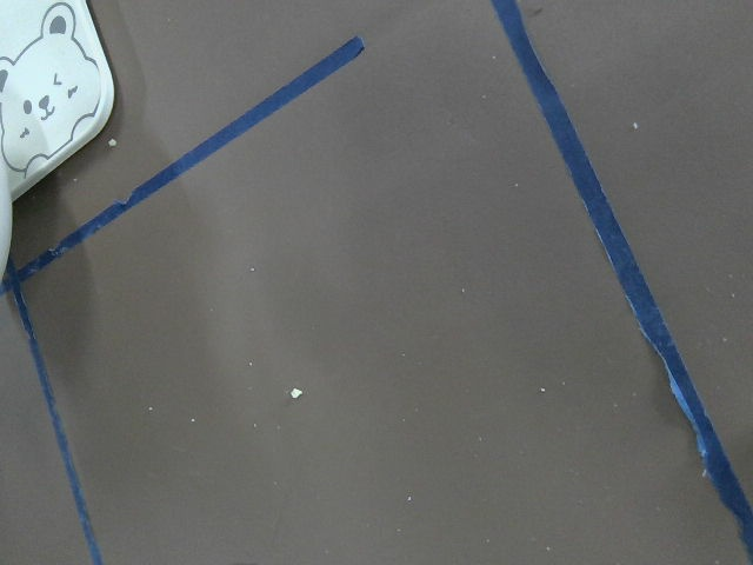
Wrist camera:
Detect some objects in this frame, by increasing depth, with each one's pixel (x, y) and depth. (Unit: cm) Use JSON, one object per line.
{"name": "blue tape strip", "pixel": [653, 326], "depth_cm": 24.0}
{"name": "blue tape strip", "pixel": [353, 47], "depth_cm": 29.6}
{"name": "white bear tray", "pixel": [57, 92], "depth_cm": 38.7}

